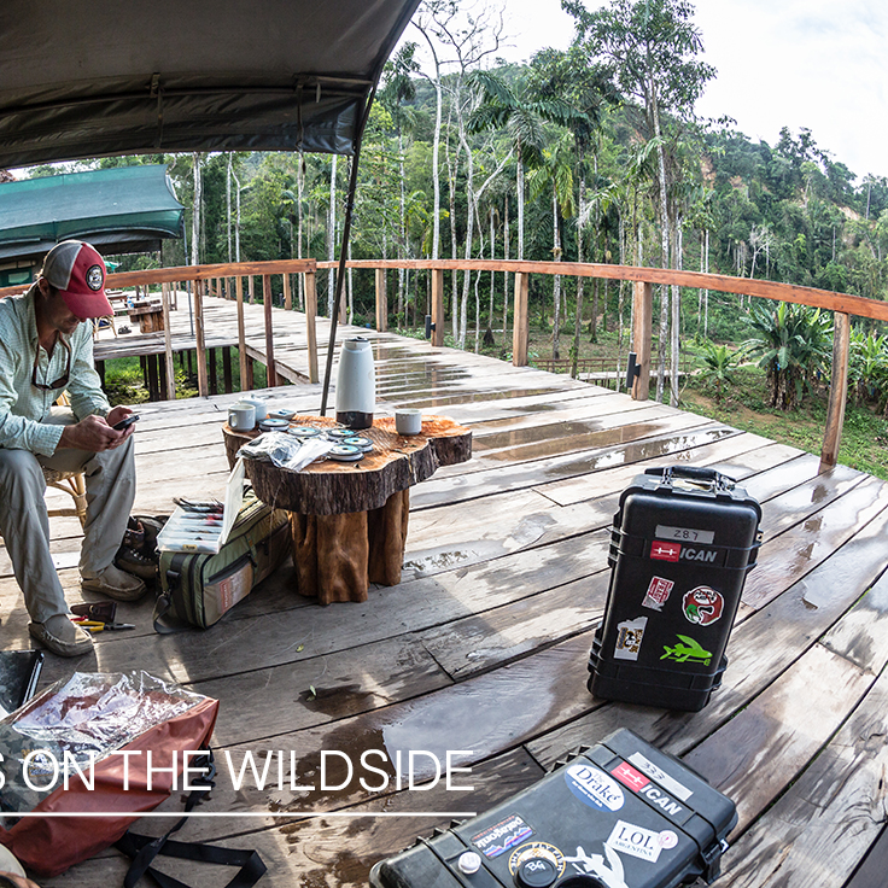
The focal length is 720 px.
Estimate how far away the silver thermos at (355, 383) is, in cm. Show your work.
Opposite edges: (355, 337), (355, 429)
True size across the view ≈ 33.2 cm
Apparent size = 429 − 337 = 92 px
Distance = focal length × true size ÷ apparent size = 720 × 33.2 ÷ 92 = 259.8 cm
